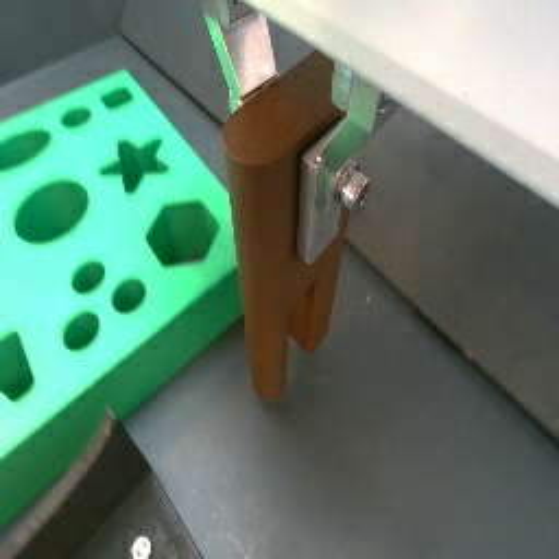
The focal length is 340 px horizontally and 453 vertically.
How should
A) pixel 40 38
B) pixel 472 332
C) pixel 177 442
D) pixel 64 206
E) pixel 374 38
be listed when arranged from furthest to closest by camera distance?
pixel 40 38, pixel 64 206, pixel 472 332, pixel 177 442, pixel 374 38

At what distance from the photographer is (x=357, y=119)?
0.349 feet

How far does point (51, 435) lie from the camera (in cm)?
19.2

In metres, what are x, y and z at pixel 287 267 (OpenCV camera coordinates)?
(0.006, -0.004, 0.150)

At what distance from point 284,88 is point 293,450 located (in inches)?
6.87

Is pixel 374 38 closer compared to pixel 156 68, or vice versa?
pixel 374 38

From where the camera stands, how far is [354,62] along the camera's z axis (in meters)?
0.081

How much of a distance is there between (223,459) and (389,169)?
0.215 meters

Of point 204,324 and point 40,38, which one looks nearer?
point 204,324

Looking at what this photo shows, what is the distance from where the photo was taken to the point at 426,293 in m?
0.273

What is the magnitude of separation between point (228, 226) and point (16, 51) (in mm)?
368

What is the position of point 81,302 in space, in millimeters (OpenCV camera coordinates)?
(-123, 11, 218)

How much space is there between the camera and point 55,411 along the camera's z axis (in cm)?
18.6

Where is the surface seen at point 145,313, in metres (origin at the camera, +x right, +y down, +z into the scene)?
(-0.081, 0.016, 0.217)

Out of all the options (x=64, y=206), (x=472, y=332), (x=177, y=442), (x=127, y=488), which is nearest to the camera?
(x=127, y=488)

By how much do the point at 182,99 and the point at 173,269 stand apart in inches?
9.73

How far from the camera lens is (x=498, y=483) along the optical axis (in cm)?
22.4

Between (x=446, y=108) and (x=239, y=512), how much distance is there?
20.5 cm

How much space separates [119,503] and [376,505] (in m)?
0.159

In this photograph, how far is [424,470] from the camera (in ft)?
0.744

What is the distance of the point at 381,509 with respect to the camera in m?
0.215

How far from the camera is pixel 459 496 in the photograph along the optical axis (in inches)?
8.65
